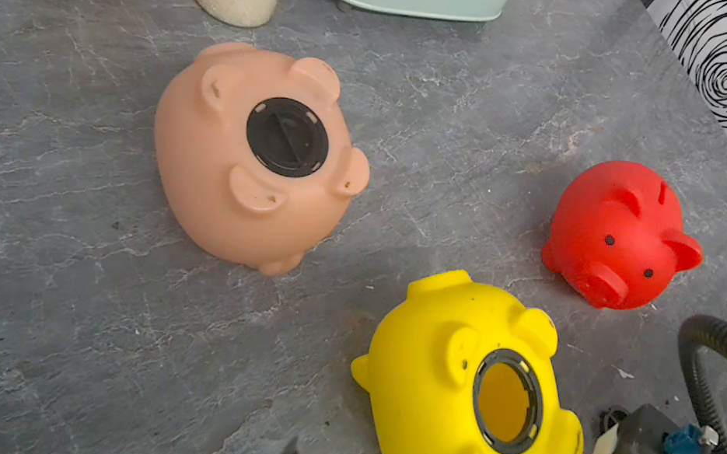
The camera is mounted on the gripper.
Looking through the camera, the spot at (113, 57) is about 15 in away.
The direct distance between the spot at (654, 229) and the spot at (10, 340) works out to 15 in.
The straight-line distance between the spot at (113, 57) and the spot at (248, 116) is 6 in.
